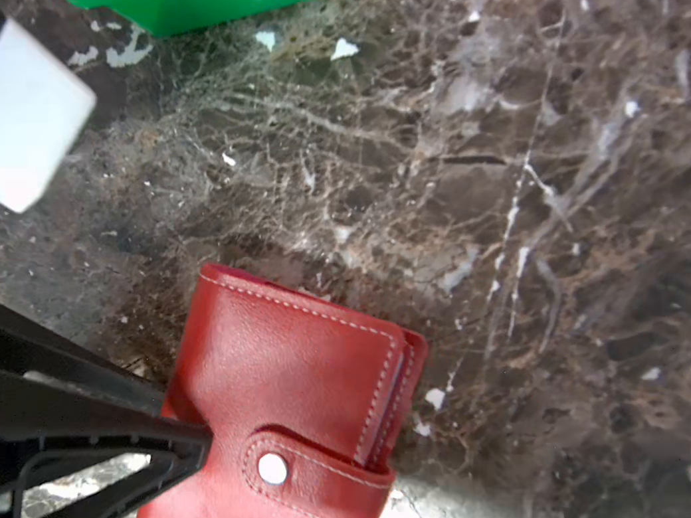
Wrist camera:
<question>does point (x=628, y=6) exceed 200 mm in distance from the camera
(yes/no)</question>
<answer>no</answer>
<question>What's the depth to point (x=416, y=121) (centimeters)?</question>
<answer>15.9 cm</answer>
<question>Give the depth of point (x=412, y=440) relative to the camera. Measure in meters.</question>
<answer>0.152 m</answer>
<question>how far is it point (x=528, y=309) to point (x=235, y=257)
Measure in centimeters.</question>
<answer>9.6 cm</answer>
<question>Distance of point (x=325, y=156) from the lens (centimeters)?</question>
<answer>16.2 cm</answer>
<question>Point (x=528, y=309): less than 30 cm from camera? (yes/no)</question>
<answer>yes</answer>
